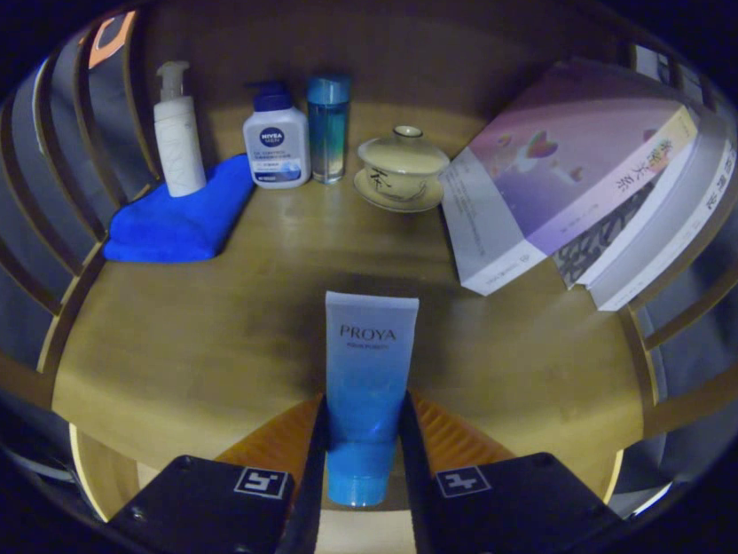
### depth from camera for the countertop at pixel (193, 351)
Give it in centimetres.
14.9 centimeters

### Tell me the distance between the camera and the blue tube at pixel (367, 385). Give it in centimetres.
11.6 centimeters

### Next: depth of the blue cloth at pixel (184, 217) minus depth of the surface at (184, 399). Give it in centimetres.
7.0 centimeters

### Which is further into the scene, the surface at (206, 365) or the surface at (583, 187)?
the surface at (206, 365)

